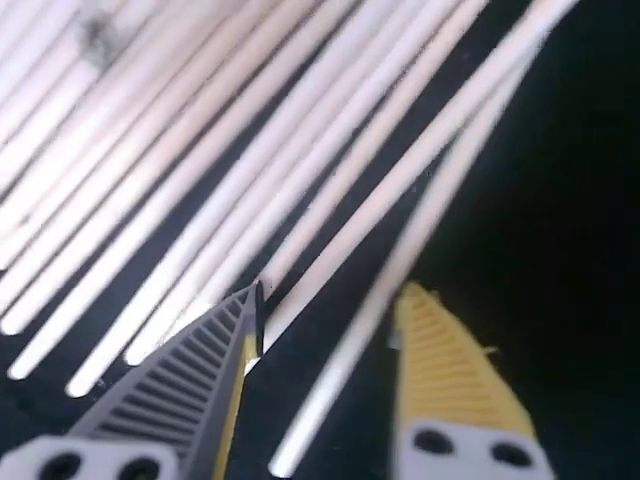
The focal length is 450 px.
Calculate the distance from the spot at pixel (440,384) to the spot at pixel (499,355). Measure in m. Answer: 0.051 metres
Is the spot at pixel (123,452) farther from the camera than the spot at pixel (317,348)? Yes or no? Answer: No
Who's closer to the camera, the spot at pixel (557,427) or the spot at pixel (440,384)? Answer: The spot at pixel (440,384)
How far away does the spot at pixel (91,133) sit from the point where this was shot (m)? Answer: 0.123 metres
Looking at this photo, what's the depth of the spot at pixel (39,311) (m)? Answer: 0.139 metres
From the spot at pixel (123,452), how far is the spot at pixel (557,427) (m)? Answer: 0.125 metres
